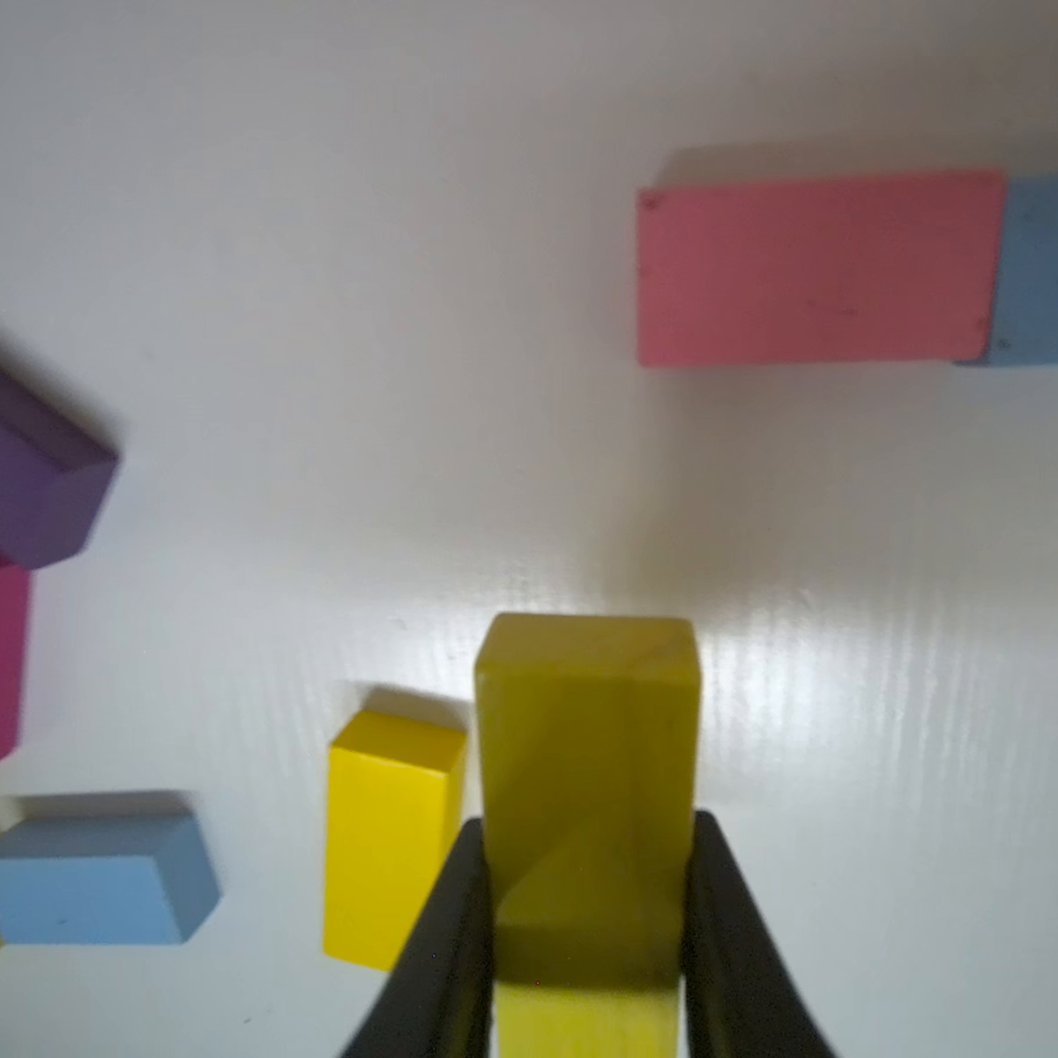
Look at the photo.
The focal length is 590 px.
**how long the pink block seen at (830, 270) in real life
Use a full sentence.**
Lengthwise, the pink block seen at (830, 270) comes in at around 6.2 cm.

